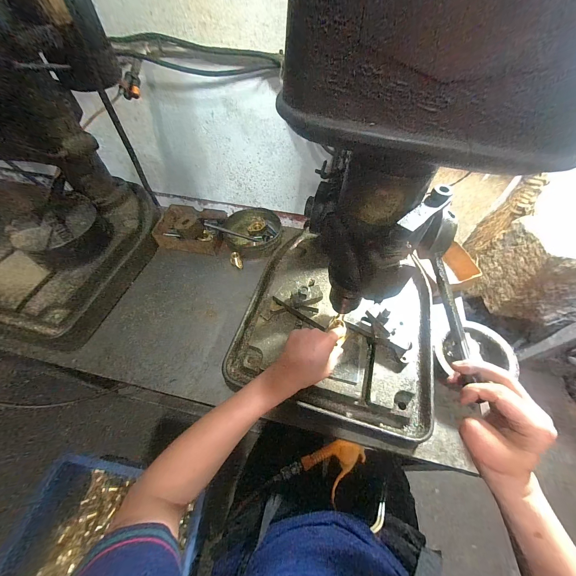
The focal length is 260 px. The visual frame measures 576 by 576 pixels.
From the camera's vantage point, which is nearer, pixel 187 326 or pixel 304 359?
pixel 304 359

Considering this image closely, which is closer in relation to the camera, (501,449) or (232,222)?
(501,449)

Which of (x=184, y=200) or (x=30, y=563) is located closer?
(x=30, y=563)

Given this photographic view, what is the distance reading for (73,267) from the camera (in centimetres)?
57.0

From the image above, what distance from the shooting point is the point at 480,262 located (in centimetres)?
94.3

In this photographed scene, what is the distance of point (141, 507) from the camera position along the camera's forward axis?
10.59 inches

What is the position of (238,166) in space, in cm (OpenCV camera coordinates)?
(-24.8, -61.3, 129.2)

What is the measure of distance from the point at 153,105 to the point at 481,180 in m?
1.359

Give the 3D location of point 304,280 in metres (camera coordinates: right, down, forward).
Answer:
(0.036, -0.016, 0.563)

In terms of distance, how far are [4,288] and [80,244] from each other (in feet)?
0.601

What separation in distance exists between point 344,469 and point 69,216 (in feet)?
2.617

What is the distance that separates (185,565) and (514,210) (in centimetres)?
148.6

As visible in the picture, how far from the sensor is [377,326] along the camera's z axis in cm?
44.2

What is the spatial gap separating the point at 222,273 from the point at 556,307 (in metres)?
1.038

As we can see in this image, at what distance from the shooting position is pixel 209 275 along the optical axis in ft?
2.169

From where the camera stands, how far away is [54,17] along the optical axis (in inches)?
17.68

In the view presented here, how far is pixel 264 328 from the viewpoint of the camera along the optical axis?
1.621ft

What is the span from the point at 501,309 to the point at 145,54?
1519 mm

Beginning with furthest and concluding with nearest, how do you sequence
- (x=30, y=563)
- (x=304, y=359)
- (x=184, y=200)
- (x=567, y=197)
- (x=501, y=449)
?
(x=184, y=200)
(x=567, y=197)
(x=30, y=563)
(x=304, y=359)
(x=501, y=449)

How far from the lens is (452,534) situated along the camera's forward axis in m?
0.843

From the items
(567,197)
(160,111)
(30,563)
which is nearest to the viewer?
(30,563)

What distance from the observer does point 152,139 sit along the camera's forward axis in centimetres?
128.9

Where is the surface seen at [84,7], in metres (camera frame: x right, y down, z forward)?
(-0.416, -0.573, 0.524)
